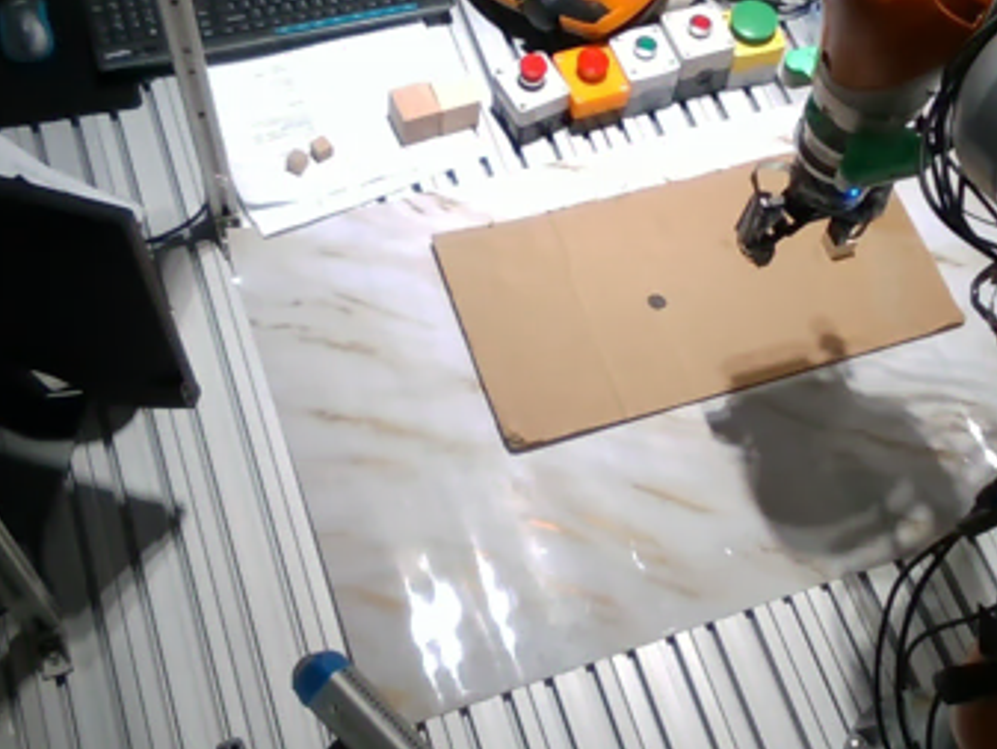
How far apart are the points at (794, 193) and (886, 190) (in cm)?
10.2
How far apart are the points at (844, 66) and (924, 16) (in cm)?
9.2
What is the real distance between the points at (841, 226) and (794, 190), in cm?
12.4
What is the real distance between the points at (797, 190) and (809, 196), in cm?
1.4
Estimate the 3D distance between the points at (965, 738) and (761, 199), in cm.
51.5
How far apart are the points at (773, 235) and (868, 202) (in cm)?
10.9
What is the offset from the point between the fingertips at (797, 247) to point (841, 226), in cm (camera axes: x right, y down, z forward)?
4.3, -2.0, -0.7
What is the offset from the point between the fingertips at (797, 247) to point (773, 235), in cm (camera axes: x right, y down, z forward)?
-3.2, -0.3, -6.6
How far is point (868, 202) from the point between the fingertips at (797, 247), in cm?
8.2
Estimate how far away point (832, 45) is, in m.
1.043
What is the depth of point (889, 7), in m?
0.962
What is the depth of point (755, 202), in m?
1.239
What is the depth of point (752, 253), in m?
1.307
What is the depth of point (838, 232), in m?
1.342
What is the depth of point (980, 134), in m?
0.879
